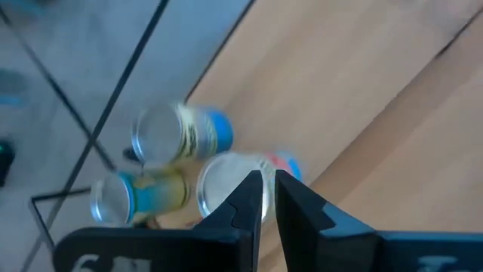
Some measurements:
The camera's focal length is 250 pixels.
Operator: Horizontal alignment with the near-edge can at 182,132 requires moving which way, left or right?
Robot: left
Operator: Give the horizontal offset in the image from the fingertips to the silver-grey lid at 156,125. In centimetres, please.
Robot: left: 9.7 cm
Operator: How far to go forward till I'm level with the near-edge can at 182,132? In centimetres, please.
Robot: approximately 12.0 cm
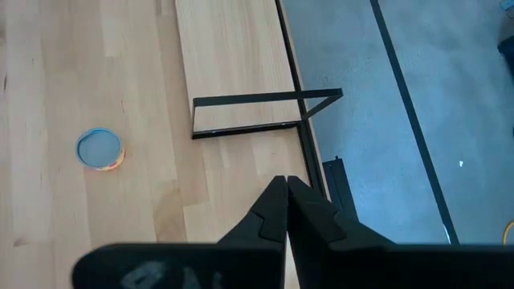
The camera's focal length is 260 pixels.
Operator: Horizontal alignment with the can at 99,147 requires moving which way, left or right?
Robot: left
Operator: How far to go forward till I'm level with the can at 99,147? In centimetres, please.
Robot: approximately 27.6 cm
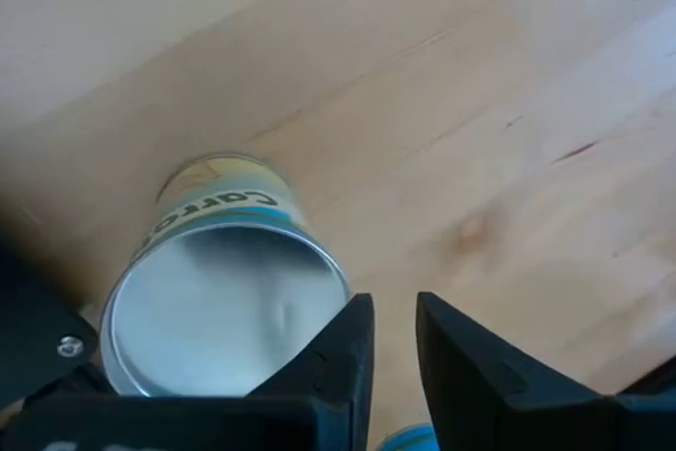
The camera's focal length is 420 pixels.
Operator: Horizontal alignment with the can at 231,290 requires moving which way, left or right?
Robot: left
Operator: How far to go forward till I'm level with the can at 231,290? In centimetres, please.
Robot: approximately 1.3 cm
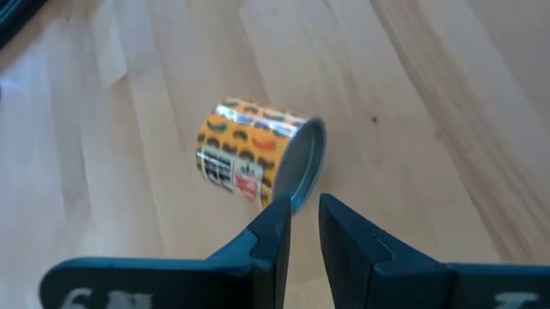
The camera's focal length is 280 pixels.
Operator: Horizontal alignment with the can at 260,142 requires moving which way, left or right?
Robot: left
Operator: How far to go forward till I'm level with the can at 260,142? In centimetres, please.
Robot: approximately 4.3 cm
